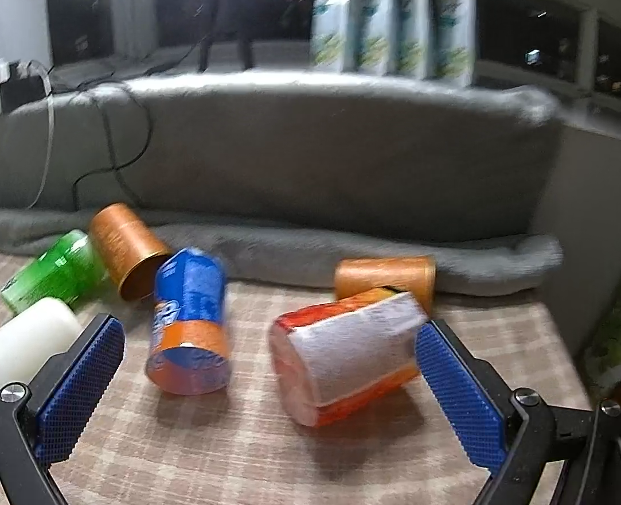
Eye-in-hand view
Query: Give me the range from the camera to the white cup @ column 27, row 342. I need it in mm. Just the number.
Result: 201
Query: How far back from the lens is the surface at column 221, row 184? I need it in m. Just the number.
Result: 0.376
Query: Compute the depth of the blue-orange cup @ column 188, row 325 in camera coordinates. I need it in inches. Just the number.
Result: 9.5
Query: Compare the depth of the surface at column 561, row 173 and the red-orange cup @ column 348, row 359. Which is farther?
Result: surface at column 561, row 173
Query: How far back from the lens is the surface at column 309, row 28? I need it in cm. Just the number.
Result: 92.3
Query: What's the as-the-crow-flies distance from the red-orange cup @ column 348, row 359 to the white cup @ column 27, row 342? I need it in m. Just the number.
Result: 0.238
